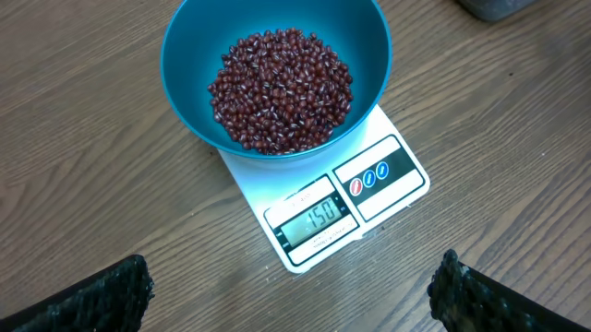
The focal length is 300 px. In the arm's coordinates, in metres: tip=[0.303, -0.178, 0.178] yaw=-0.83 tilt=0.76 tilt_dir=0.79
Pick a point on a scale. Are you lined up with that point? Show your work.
Scale: at (320, 197)
Going straight down, the gripper lands at: (303, 264)
Offset right in the picture ~ 0.016 m
Offset up in the picture ~ 0.057 m
Picture right, in the arm's axes = (cos(yaw), sin(yaw)) = (cos(-0.83), sin(-0.83)) = (0.675, -0.738)
Picture up, in the arm's axes = (-sin(yaw), cos(yaw)) = (0.738, 0.675)
Move = offset right * picture right + offset up * picture up = 0.016 * (0.675, -0.738) + 0.057 * (0.738, 0.675) = (0.053, 0.027) m
New position = tip + move = (0.303, -0.178) + (0.053, 0.027) = (0.356, -0.151) m
Distance to move = sqrt(0.053**2 + 0.027**2) = 0.059 m
Lined up (within 0.02 m)? 0.059 >= 0.02, so no
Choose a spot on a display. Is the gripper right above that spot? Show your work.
Display: at (315, 219)
Going straight down, the gripper lands at: (303, 264)
Offset right in the picture ~ 0.010 m
Offset up in the picture ~ 0.038 m
Picture right, in the arm's axes = (cos(yaw), sin(yaw)) = (cos(-0.83), sin(-0.83)) = (0.675, -0.738)
Picture up, in the arm's axes = (-sin(yaw), cos(yaw)) = (0.738, 0.675)
Move = offset right * picture right + offset up * picture up = 0.010 * (0.675, -0.738) + 0.038 * (0.738, 0.675) = (0.035, 0.018) m
New position = tip + move = (0.303, -0.178) + (0.035, 0.018) = (0.338, -0.160) m
Distance to move = sqrt(0.035**2 + 0.018**2) = 0.039 m
Lined up (within 0.02 m)? 0.039 >= 0.02, so no
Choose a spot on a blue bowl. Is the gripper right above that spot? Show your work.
Blue bowl: at (210, 22)
Going straight down, the gripper lands at: (303, 264)
Offset right in the picture ~ -0.078 m
Offset up in the picture ~ 0.195 m
Picture right, in the arm's axes = (cos(yaw), sin(yaw)) = (cos(-0.83), sin(-0.83)) = (0.675, -0.738)
Picture up, in the arm's axes = (-sin(yaw), cos(yaw)) = (0.738, 0.675)
Move = offset right * picture right + offset up * picture up = -0.078 * (0.675, -0.738) + 0.195 * (0.738, 0.675) = (0.091, 0.189) m
New position = tip + move = (0.303, -0.178) + (0.091, 0.189) = (0.394, 0.011) m
Distance to move = sqrt(0.091**2 + 0.189**2) = 0.210 m
Lined up (within 0.02 m)? 0.210 >= 0.02, so no
